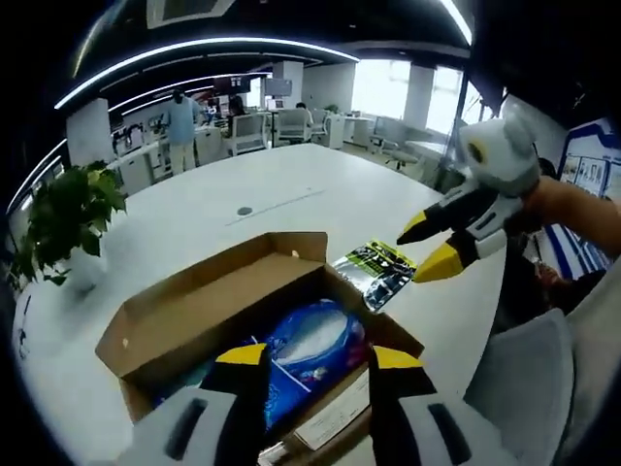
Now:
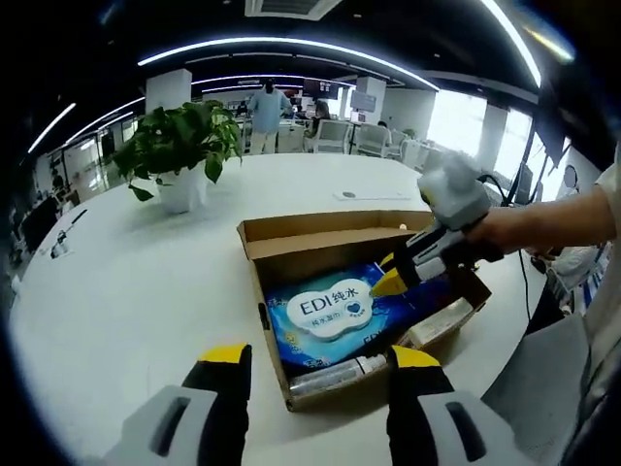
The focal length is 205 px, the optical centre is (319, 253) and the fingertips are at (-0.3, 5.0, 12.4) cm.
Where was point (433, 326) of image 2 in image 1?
[328, 422]
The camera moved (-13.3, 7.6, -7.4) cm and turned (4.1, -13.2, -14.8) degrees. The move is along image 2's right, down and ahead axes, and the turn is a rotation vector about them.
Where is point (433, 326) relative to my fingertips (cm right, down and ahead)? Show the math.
Match in image 1: (328, 422)
Lens distortion: too large to triangulate
Estimated depth ~ 19.9 cm
Right of the camera ~ 13.0 cm
Down from the camera ~ 8.4 cm
Offset = (right, down, depth) - fingertips = (13.0, 8.4, 19.9) - (-0.3, 5.0, 12.4) = (13.3, 3.4, 7.5) cm
Is that point where the fingertips would close? no
